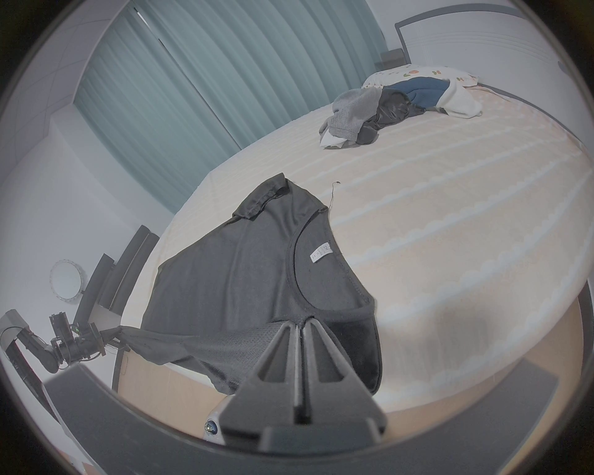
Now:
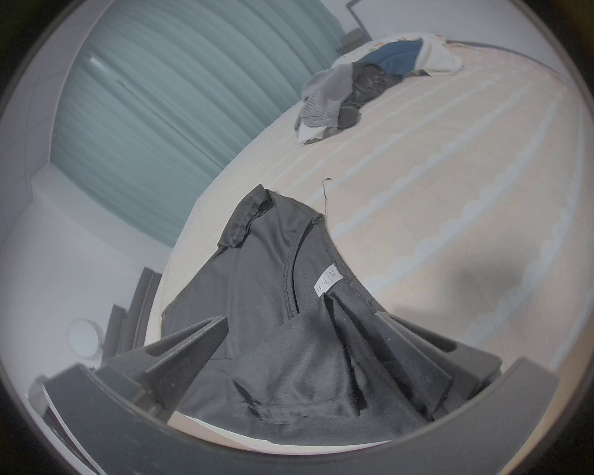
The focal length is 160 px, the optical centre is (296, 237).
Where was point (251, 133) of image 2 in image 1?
[276, 122]
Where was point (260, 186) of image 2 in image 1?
[282, 174]
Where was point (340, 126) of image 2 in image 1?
[358, 141]
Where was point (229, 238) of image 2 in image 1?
[245, 210]
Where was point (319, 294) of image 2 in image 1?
[313, 260]
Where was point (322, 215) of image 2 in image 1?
[327, 208]
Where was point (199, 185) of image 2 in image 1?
[213, 159]
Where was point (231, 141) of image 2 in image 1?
[254, 124]
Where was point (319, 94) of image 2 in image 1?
[347, 110]
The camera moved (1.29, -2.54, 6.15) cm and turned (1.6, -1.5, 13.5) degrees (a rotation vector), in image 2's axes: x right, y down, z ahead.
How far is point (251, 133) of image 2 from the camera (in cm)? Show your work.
In image 1: (276, 122)
Lens distortion: too large to triangulate
Depth ≈ 127.7 cm
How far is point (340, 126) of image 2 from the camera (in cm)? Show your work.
In image 1: (358, 141)
Lens distortion: too large to triangulate
Depth ≈ 29.1 cm
